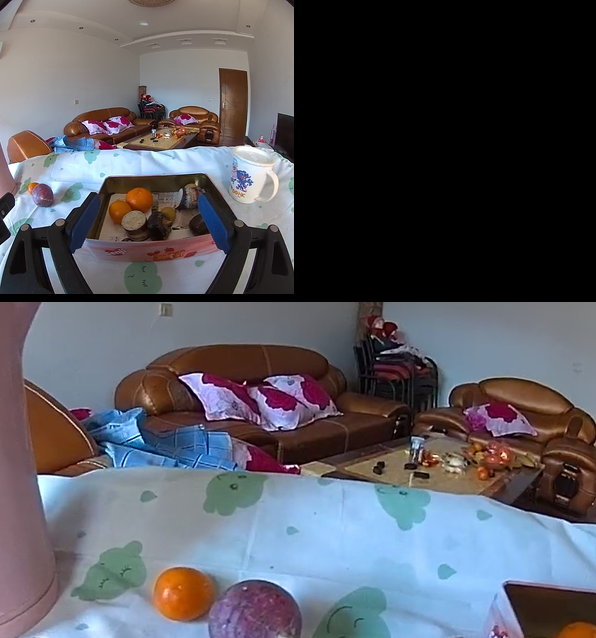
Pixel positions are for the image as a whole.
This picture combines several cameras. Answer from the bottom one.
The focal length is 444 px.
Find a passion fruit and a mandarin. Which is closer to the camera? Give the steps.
Passion fruit: at (254, 623), depth ≈ 22.7 cm
Mandarin: at (184, 592), depth ≈ 27.5 cm
Compare the depths: 22.7 < 27.5
Answer: passion fruit
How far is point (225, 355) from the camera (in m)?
2.856
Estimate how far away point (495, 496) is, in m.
1.551
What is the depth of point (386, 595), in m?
0.295
